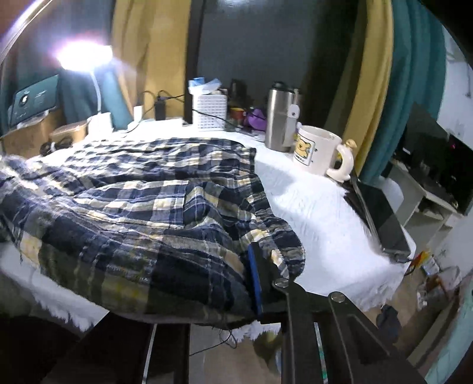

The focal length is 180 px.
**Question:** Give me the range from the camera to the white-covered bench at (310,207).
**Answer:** 0.254 meters

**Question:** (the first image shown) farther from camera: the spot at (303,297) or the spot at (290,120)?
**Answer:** the spot at (290,120)

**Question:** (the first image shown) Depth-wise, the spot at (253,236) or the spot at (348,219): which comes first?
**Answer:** the spot at (253,236)

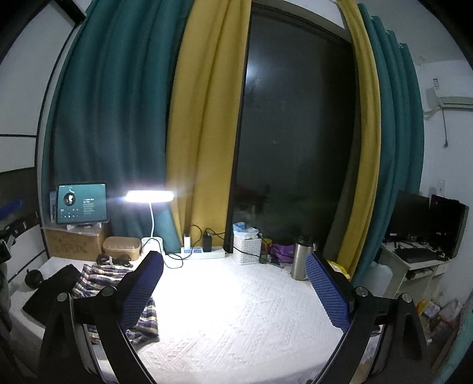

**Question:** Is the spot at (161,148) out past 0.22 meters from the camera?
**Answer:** yep

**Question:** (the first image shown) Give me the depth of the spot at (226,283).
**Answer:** 0.074 meters

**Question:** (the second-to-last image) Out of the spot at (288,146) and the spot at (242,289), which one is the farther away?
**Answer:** the spot at (288,146)

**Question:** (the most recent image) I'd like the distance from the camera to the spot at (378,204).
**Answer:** 0.710 meters

